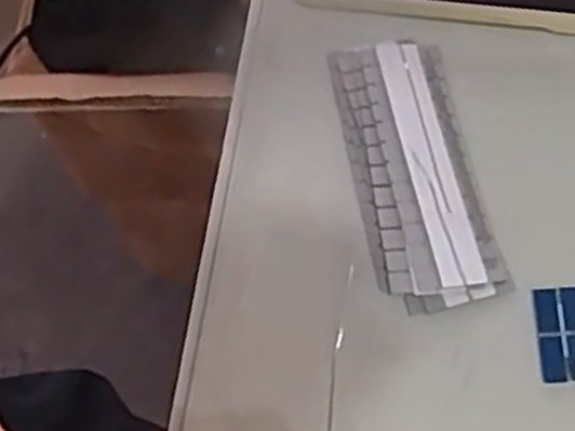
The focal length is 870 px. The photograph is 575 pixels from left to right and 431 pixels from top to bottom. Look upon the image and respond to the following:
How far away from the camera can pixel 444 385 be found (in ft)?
1.09

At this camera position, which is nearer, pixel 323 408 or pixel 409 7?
pixel 323 408

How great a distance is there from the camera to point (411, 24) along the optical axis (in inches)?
16.33

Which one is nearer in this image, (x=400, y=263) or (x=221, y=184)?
(x=400, y=263)

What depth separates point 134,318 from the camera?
52.76 inches

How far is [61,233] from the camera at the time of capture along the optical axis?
4.531 feet

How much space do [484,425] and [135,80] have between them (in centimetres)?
55.5

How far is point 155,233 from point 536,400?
85.0cm

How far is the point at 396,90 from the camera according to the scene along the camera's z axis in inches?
15.43

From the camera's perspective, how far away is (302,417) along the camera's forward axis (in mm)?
340

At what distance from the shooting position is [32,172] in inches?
54.42

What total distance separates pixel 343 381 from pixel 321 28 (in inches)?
6.89

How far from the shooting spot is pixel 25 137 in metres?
1.37

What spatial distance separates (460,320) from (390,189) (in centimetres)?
6.4

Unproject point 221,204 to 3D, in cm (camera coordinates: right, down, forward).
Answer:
(-2.7, -0.5, 38.2)

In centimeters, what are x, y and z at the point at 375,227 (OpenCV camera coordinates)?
(3.8, 0.5, 36.4)

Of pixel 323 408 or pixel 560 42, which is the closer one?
pixel 323 408

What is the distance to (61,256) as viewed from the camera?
4.516 feet

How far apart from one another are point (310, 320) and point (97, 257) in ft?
3.44

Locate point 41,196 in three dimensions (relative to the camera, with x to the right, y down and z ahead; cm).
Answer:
(-36.5, -3.2, 138.4)

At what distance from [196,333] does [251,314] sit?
0.02m
